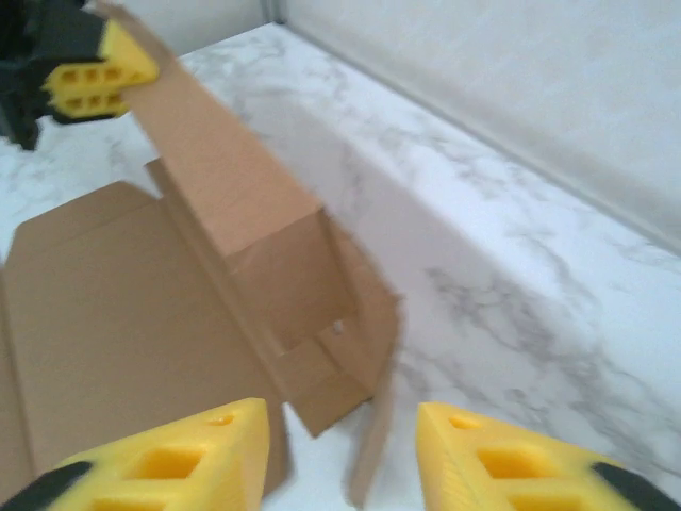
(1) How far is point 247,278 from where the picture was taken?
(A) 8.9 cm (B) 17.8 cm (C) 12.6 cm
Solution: B
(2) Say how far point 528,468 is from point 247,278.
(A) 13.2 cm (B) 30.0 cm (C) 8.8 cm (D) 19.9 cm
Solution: A
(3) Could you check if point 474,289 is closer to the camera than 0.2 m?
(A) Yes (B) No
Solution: B
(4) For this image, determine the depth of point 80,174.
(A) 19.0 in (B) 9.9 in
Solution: A
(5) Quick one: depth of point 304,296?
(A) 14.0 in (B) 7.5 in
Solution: B
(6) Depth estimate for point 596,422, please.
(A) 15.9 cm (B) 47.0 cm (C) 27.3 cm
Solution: C
